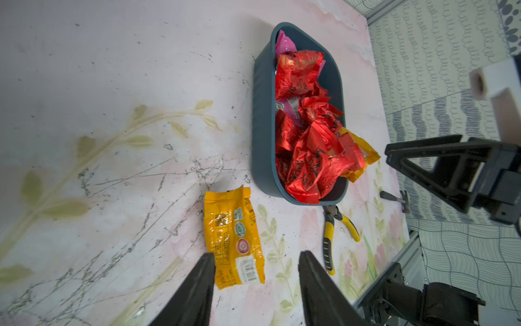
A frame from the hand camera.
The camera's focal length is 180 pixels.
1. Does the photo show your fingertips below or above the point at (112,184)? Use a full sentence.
The fingertips appear below the point at (112,184) in the photo.
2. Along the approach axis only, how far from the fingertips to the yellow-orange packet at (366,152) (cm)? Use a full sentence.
For the fingertips to be even with the yellow-orange packet at (366,152), the arm must advance 17.6 centimetres.
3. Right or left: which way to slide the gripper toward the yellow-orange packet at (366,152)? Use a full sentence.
From the hand's current position, the yellow-orange packet at (366,152) is to the right.
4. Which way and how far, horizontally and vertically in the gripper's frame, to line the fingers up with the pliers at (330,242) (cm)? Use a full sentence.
It's 13.2 centimetres right and 18.7 centimetres down in the gripper's frame.
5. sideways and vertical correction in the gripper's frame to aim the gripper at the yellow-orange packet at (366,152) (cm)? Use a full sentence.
It's 15.8 centimetres right and 2.3 centimetres down in the gripper's frame.
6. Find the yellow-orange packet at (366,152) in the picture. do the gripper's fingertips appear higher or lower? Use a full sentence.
The gripper's fingertips are lower in the picture.
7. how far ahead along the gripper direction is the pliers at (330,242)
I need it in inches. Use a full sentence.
The forward distance from the fingertips along the approach axis to the pliers at (330,242) is 6.6 inches.
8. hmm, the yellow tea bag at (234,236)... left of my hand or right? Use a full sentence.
To reach the yellow tea bag at (234,236), the hand has to go left.
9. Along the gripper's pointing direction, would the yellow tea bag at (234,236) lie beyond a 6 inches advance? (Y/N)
N
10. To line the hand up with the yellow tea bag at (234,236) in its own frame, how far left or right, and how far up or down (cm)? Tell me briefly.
Go 2.5 centimetres left and 7.4 centimetres down.
